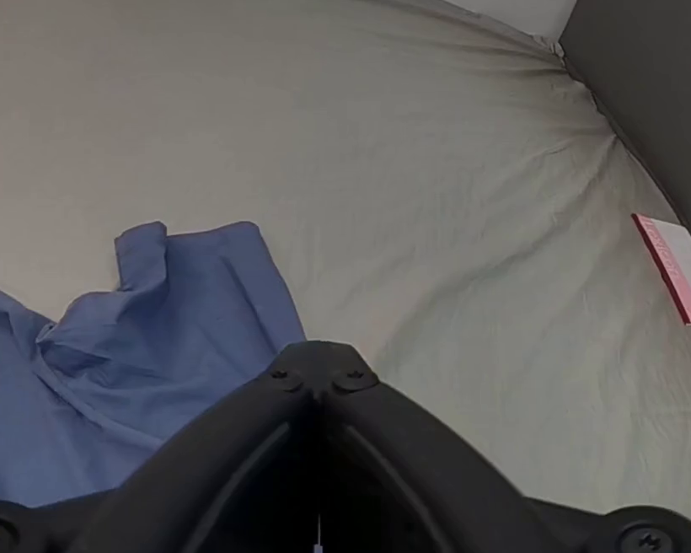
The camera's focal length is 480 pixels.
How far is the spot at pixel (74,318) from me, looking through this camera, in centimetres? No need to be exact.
The camera is 30 centimetres from the spot at pixel (74,318).
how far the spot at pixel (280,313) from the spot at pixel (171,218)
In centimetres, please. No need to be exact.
13 centimetres or so.
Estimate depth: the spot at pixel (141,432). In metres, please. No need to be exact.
Close to 0.29 metres.
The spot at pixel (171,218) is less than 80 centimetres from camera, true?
yes
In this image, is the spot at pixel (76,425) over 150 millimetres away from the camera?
yes
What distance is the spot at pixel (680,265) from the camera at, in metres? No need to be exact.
About 0.63 metres.
